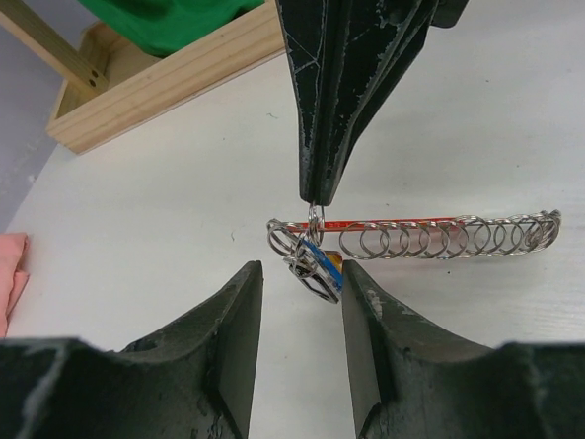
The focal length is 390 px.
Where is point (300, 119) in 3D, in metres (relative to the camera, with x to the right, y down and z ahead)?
(0.003, -0.032, 0.125)

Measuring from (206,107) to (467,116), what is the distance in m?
0.292

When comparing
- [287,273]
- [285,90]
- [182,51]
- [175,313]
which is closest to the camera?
[287,273]

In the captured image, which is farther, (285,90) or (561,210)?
(285,90)

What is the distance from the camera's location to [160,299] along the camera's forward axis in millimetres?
339

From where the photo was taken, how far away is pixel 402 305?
0.097 meters

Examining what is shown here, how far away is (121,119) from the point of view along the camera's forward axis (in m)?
0.491

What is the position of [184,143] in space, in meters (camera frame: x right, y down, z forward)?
(-0.121, -0.086, 0.437)

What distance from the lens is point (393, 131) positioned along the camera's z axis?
0.311 meters

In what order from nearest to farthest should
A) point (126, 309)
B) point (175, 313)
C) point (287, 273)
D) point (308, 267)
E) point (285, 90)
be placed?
point (308, 267), point (287, 273), point (175, 313), point (126, 309), point (285, 90)

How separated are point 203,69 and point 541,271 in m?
0.392

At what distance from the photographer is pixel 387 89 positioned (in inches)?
5.96

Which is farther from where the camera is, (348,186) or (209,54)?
(209,54)

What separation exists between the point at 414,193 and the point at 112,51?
0.582 metres

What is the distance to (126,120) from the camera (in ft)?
1.620

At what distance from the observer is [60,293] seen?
1.337ft

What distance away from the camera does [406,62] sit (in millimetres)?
149

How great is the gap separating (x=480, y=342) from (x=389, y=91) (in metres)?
0.151

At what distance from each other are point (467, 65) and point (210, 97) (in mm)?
285

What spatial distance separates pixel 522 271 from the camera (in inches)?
8.62

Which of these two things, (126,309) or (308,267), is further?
(126,309)

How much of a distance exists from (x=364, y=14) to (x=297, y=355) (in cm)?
21.6

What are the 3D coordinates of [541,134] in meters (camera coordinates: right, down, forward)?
(0.169, -0.058, 0.253)
